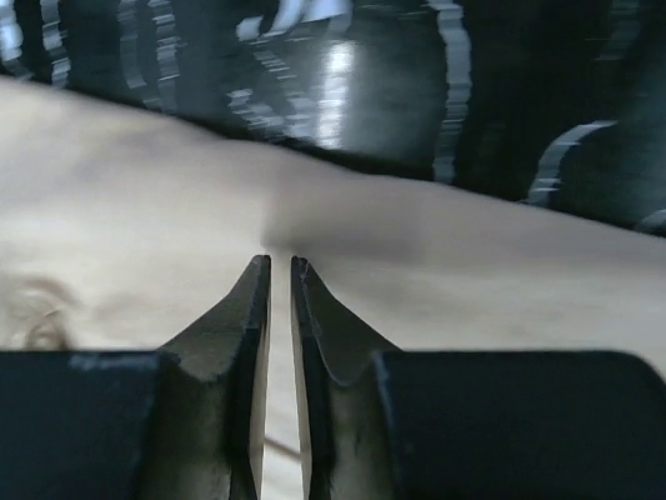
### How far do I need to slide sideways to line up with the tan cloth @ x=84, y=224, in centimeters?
left: 7.2 cm

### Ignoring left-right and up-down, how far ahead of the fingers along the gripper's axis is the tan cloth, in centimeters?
3.0 cm

